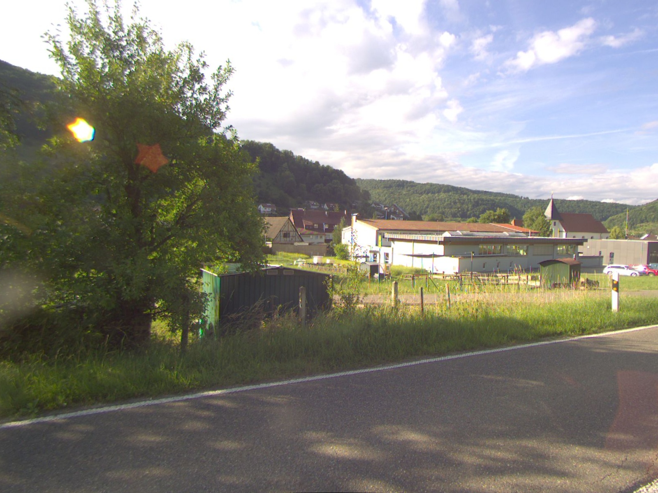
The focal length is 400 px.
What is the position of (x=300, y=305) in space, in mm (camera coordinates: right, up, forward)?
(-543, -1094, 7847)

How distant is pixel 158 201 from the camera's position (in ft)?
25.0

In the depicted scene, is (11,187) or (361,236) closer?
(11,187)

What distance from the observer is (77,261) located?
5640 mm

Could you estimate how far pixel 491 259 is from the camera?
5842 cm

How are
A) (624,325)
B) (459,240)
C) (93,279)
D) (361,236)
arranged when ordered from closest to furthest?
(93,279), (624,325), (459,240), (361,236)

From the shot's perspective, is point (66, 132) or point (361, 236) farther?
point (361, 236)

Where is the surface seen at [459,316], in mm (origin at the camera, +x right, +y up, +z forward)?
(2379, -1240, 7337)

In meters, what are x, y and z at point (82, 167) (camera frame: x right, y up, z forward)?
(-3.71, 1.14, 6.17)

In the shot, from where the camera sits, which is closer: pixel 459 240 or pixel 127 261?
pixel 127 261

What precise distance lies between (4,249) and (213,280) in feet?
12.0

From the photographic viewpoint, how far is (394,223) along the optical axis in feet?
249

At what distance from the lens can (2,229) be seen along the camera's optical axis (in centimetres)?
446

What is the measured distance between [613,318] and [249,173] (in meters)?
8.08

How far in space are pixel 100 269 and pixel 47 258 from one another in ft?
2.62

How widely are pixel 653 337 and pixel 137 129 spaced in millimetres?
8886

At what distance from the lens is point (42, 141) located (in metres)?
5.85

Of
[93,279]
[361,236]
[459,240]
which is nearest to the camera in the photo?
[93,279]

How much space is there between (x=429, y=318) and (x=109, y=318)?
16.7 ft

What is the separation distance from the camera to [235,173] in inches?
272

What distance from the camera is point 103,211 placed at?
18.9 ft

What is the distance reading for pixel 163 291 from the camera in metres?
5.79

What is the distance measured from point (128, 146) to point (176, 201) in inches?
92.0
